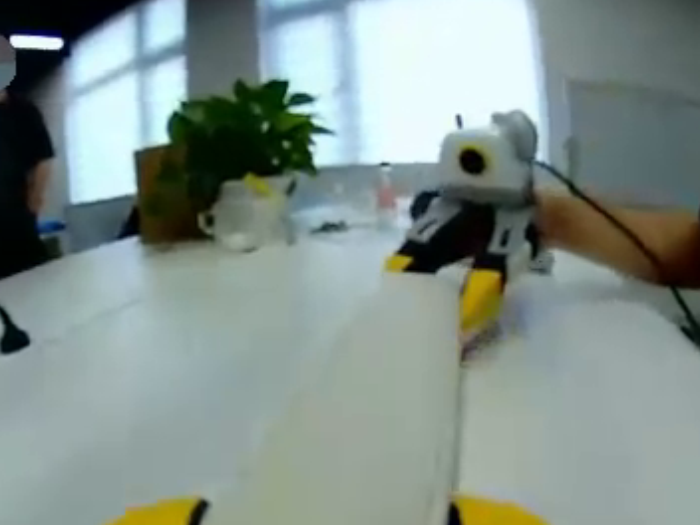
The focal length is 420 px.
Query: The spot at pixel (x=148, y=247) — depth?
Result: 90.2cm
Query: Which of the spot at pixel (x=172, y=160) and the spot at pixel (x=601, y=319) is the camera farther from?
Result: the spot at pixel (x=172, y=160)
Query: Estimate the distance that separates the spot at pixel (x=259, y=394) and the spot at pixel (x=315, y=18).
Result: 279.5cm
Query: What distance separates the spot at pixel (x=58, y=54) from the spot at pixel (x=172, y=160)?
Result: 392.7cm
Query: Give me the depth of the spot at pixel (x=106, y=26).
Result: 292.7cm
